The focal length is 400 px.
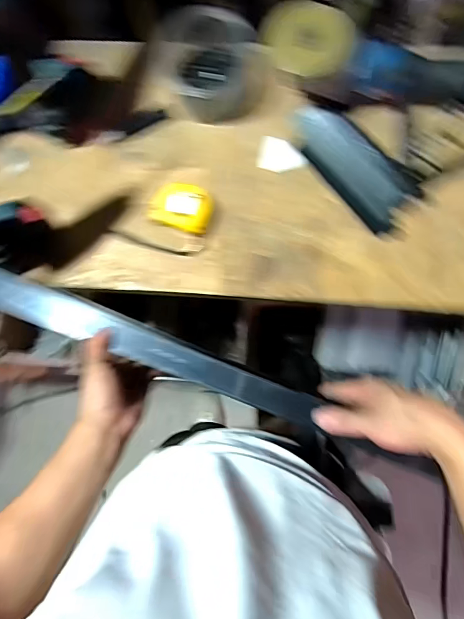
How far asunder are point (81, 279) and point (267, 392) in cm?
31.7

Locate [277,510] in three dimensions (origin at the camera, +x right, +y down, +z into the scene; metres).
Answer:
(0.038, 0.166, 0.326)

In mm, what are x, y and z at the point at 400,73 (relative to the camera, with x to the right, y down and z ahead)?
(215, -300, 524)

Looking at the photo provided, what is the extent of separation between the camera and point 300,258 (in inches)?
22.46

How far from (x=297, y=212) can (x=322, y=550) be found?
43.7 cm

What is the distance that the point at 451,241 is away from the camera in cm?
55.8

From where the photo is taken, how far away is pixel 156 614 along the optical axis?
226 mm

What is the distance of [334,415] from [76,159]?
1.664 feet

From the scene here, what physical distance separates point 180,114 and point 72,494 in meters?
0.518

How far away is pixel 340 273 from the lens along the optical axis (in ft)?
1.874

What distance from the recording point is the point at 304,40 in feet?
1.712

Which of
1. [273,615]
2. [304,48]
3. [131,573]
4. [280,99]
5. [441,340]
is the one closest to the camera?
[273,615]

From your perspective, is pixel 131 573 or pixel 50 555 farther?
pixel 50 555

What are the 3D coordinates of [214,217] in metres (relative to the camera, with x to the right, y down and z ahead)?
(-0.025, -0.133, 0.594)

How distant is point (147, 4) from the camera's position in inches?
32.35

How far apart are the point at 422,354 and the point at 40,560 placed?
0.856m

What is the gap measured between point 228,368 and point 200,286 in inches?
6.21

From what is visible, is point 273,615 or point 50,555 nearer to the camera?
point 273,615

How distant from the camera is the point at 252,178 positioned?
599mm

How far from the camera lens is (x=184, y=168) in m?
0.599

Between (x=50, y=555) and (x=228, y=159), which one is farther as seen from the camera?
(x=228, y=159)

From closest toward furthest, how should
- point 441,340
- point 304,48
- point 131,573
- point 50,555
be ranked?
1. point 131,573
2. point 50,555
3. point 304,48
4. point 441,340

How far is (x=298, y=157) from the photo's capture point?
0.588m
